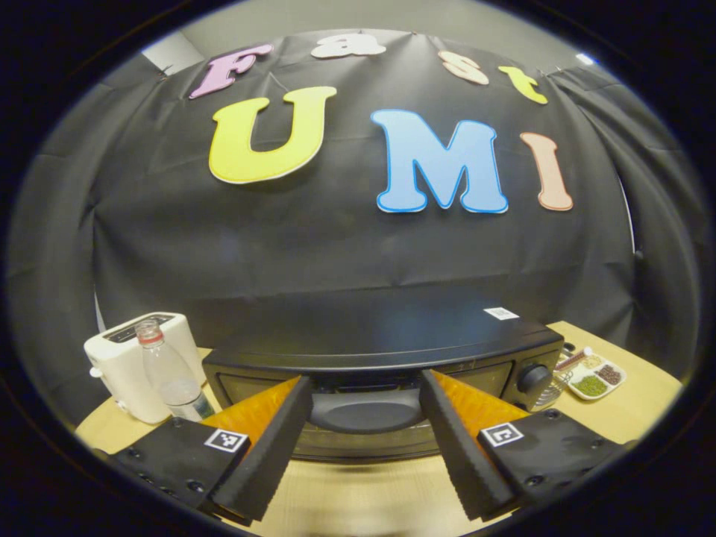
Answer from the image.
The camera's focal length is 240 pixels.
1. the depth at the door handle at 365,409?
12.7 centimetres.
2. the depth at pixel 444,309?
27.9 centimetres.
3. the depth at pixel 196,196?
46.3 centimetres.
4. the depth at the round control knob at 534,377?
15.9 centimetres.
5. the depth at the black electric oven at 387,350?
18.4 centimetres.
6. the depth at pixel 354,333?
22.3 centimetres.
